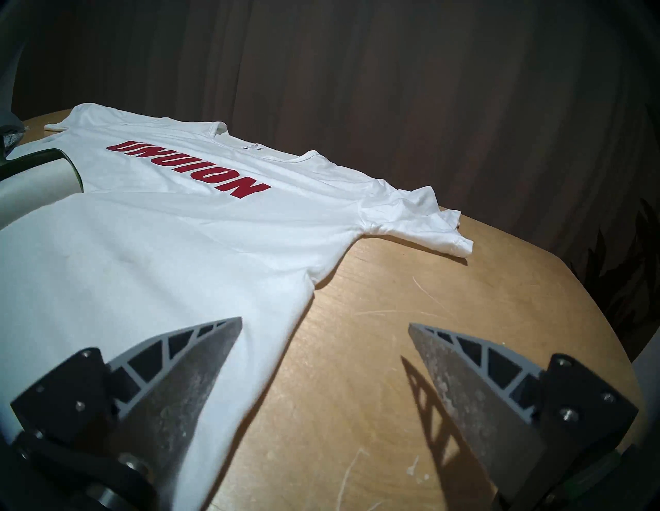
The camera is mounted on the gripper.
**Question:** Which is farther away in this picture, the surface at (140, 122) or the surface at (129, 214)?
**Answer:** The surface at (140, 122)

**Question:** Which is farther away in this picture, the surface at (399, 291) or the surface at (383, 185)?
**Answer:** The surface at (383, 185)

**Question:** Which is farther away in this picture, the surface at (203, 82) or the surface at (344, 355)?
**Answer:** The surface at (203, 82)

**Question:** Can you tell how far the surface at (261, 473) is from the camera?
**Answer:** 74 mm

